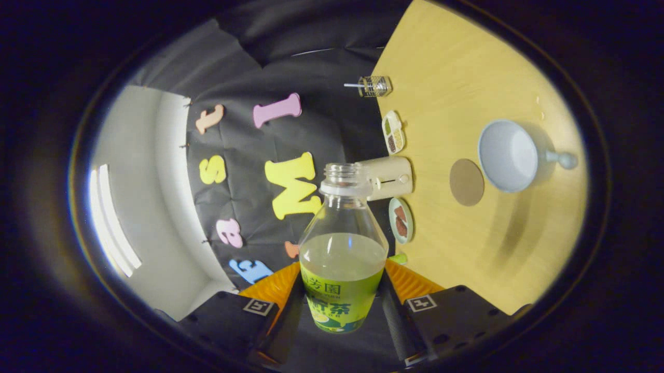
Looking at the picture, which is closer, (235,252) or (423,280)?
(423,280)

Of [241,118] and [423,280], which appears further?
[241,118]

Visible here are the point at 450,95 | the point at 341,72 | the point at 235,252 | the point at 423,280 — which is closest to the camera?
the point at 423,280

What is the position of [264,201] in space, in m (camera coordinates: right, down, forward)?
(-0.371, 0.070, 0.796)

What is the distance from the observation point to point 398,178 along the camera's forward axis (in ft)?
1.55

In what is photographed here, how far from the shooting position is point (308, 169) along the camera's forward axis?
29.86 inches

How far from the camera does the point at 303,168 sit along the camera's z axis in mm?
759

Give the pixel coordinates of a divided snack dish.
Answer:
(392, 132)

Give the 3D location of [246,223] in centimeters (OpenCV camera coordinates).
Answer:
(-50.6, 21.7, 82.2)

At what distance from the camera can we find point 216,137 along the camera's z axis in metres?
0.72

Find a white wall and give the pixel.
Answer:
(150, 196)

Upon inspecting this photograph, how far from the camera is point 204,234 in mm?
855

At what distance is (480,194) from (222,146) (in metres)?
1.08

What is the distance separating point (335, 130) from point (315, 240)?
2.311ft

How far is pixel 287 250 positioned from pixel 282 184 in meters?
0.42

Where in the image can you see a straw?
(352, 85)

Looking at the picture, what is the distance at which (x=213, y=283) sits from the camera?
38.31 inches

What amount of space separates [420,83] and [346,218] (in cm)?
46.3

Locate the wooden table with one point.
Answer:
(467,67)

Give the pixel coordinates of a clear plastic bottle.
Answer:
(342, 243)

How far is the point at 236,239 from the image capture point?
0.85m

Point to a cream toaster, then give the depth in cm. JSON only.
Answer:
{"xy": [390, 178], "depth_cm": 47.2}

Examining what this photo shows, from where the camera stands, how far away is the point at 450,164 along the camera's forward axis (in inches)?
12.55
